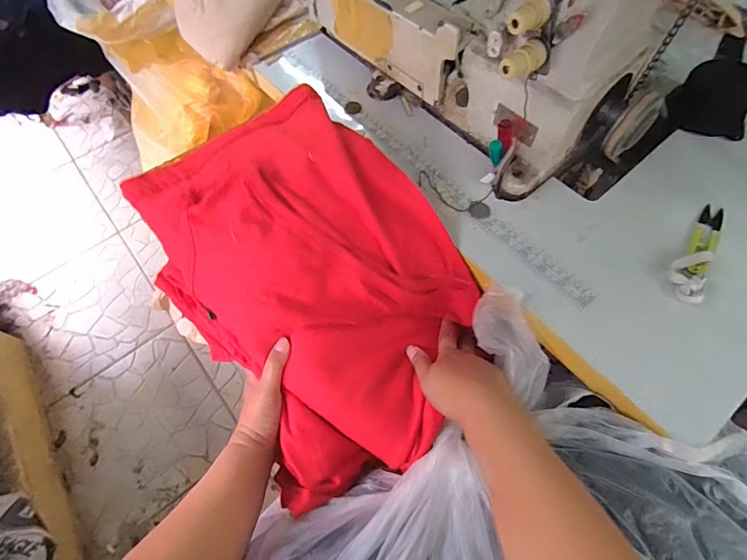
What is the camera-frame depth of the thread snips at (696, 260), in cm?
42.0
